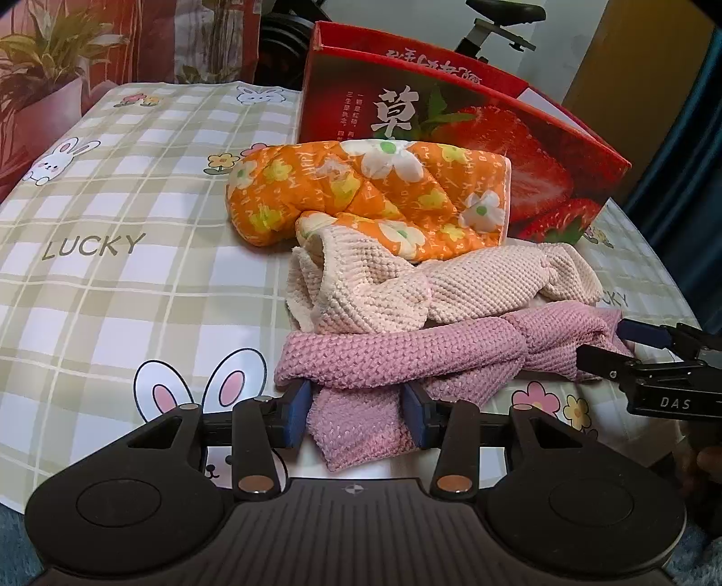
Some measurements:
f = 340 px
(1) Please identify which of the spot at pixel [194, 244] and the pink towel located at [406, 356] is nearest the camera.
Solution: pink towel located at [406, 356]
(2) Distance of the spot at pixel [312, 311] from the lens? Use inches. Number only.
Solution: 6.5
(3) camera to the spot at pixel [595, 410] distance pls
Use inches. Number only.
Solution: 7.9
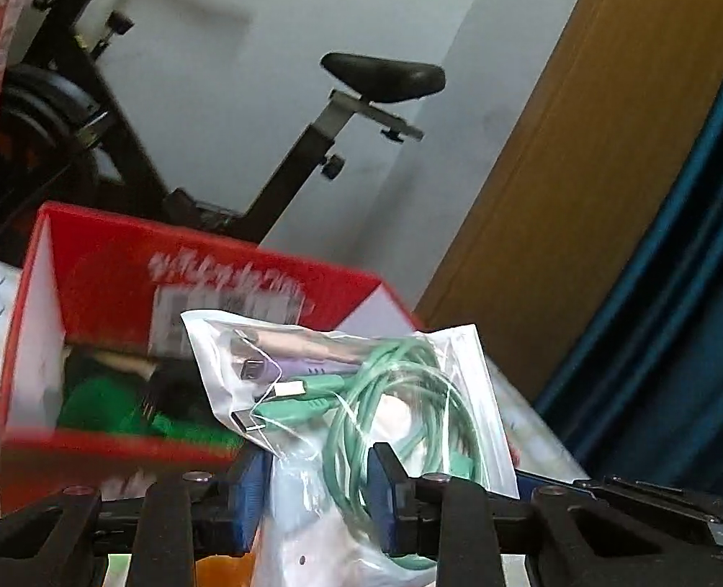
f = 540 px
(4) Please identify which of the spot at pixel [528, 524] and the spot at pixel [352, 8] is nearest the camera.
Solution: spot at pixel [528, 524]
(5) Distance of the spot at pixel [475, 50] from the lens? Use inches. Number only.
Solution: 44.6
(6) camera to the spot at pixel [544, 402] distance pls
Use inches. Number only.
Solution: 38.7
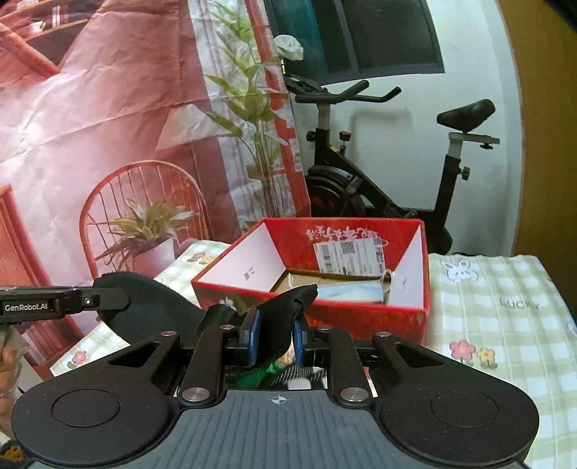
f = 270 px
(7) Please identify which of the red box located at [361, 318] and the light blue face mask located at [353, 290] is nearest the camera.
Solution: red box
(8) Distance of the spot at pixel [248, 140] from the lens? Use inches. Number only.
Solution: 36.2
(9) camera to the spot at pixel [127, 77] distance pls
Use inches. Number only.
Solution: 21.7
